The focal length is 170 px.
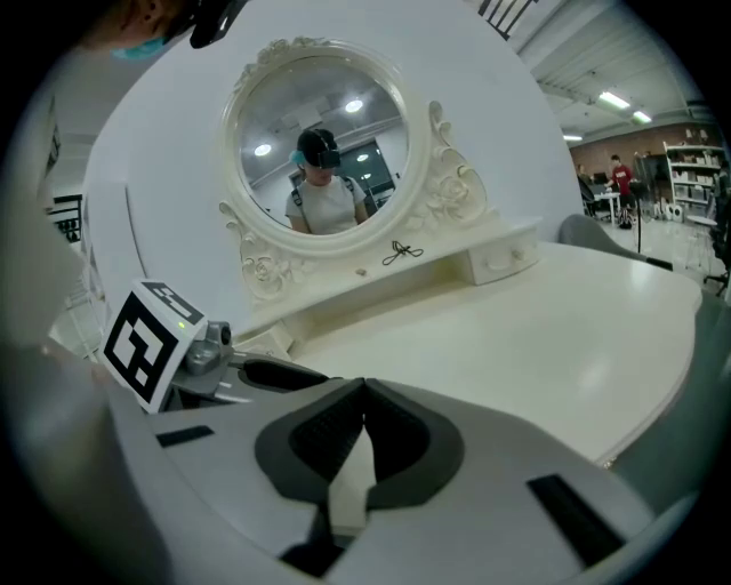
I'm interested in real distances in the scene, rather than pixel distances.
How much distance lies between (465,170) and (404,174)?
0.141m

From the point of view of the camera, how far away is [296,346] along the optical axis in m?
0.358

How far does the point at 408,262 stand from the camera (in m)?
0.290

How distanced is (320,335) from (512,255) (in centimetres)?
41.6

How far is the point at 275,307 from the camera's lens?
15.40 inches

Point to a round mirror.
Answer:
(320, 149)

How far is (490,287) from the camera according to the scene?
0.889 feet

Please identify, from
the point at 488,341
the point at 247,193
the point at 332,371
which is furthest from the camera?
the point at 247,193

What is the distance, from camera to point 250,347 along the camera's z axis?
27.9 cm

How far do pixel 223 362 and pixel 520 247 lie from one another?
0.450 meters

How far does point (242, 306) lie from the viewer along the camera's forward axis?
49.8 centimetres

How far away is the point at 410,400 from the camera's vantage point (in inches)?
2.98

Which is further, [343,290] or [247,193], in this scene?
[247,193]

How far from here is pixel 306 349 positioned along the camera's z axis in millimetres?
333

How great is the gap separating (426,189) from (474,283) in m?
0.228

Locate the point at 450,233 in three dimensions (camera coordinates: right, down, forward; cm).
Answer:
(18.7, -13.7, 36.3)

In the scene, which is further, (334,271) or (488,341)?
(334,271)

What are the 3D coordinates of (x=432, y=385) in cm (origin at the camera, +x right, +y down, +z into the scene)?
(6.3, 9.3, 15.5)
